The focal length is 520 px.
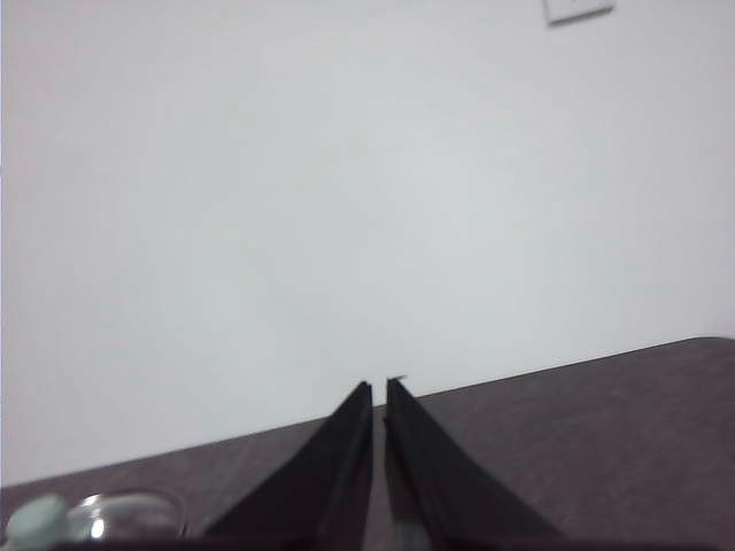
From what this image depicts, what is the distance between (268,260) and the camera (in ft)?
2.505

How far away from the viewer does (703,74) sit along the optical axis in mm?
704

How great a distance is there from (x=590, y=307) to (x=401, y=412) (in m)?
0.738

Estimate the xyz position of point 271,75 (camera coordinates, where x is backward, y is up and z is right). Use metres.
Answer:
(-0.713, 0.273, -0.144)

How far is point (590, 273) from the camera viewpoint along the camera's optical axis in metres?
0.761

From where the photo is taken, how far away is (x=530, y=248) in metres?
0.755

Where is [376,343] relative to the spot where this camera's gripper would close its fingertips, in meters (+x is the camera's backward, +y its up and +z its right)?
(-0.666, -0.078, -0.002)

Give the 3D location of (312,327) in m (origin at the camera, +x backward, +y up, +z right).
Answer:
(-0.785, -0.082, -0.097)

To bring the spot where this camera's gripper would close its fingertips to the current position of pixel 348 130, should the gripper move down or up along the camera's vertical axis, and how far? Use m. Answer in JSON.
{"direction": "up", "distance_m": 0.231}

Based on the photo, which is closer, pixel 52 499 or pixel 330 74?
pixel 52 499

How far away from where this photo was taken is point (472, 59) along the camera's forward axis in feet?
2.314

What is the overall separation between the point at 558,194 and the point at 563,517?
43.6 cm

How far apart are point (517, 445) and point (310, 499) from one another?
22.88 inches

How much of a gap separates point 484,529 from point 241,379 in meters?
0.779

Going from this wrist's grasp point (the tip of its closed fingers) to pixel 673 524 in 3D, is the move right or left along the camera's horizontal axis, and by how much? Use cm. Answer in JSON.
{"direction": "right", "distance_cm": 24.6}

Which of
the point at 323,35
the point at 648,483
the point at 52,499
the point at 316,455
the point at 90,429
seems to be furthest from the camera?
the point at 90,429

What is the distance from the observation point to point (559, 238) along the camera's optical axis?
0.751 metres

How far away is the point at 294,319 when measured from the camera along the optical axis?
0.783m

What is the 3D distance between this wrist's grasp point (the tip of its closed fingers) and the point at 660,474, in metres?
0.488

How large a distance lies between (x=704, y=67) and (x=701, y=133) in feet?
0.289

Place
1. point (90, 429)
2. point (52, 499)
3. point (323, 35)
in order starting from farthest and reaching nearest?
point (90, 429)
point (323, 35)
point (52, 499)

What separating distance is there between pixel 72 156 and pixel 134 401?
376mm

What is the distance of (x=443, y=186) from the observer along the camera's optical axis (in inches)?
29.08

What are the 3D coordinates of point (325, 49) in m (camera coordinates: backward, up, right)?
(-0.706, 0.304, -0.069)

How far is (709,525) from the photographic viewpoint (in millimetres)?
421

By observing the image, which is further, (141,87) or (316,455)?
(141,87)

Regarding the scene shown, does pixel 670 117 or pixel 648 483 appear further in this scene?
pixel 670 117
